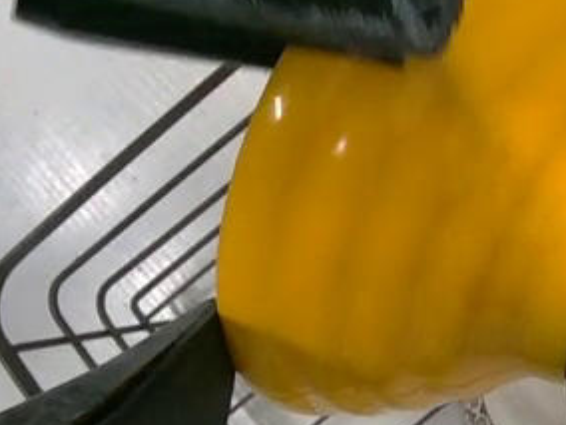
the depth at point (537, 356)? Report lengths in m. 0.138 metres
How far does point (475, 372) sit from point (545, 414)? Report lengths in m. 0.158 metres
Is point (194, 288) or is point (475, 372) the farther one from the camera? point (194, 288)
